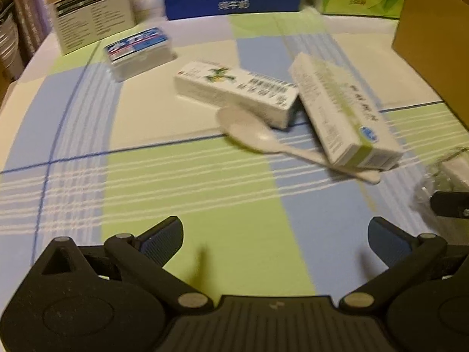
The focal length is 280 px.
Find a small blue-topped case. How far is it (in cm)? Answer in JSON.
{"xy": [140, 56], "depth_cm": 30.2}
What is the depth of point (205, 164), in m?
0.24
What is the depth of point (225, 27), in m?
0.40
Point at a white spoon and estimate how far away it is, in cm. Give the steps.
Location: (255, 136)
Opposite edges: (215, 115), (347, 175)
Span in the image = sqrt((347 - 215)^2 + (175 - 115)^2) = 145 px
Actual span ≈ 13.1 cm
Depth = focal length * actual span / span in the image = 280 * 13.1 / 145 = 25.3 cm
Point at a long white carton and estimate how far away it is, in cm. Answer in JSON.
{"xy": [237, 90], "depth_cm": 26.3}
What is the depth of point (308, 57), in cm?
26.8
